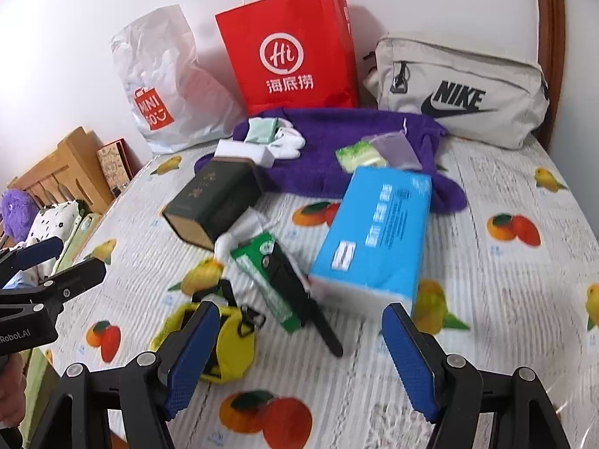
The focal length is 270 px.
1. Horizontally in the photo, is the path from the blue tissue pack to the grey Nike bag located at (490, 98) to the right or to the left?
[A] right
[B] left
A
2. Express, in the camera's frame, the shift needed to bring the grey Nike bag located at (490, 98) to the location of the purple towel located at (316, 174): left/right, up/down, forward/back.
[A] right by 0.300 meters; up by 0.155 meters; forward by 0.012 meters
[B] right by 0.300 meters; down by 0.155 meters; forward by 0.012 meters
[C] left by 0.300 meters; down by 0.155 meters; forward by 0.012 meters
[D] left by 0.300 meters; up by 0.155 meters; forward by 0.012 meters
C
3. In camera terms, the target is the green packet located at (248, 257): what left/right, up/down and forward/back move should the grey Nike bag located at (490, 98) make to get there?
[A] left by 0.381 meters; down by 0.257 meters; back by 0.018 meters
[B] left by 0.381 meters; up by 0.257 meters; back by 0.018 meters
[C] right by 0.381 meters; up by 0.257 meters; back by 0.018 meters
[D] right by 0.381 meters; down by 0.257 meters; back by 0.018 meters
A
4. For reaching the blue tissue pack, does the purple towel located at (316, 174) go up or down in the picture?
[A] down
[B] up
A
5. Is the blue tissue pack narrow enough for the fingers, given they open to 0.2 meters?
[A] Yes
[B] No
A
